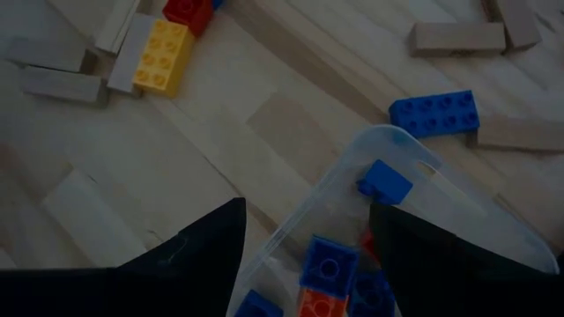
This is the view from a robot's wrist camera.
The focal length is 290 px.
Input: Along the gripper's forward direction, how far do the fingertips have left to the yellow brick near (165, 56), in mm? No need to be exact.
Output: Approx. 172mm
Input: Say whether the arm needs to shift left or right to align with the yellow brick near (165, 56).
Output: Left
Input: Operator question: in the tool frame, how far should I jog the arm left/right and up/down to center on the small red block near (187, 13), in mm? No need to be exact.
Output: Left 98mm and up 89mm
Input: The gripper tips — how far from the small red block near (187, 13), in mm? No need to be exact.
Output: Approx. 229mm
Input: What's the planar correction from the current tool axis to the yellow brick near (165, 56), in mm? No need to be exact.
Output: Left 116mm and up 53mm
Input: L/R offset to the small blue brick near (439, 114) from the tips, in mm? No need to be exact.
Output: Right 116mm
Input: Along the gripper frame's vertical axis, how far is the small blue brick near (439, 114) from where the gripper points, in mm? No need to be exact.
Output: Up 8mm
